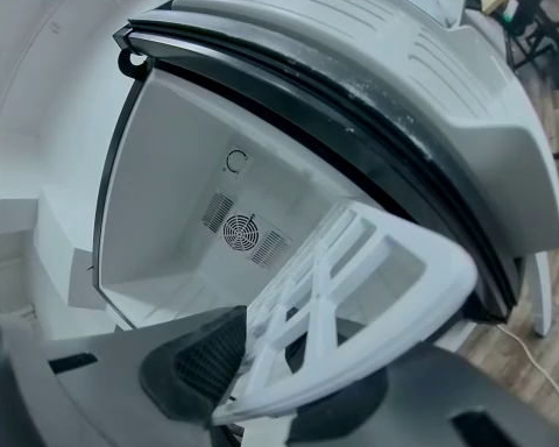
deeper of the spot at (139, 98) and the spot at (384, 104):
the spot at (139, 98)
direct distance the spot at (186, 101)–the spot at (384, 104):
0.213 m
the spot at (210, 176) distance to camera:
0.338 m
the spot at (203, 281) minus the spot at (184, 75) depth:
0.284 m
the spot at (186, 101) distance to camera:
0.172 m
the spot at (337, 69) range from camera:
0.069 m
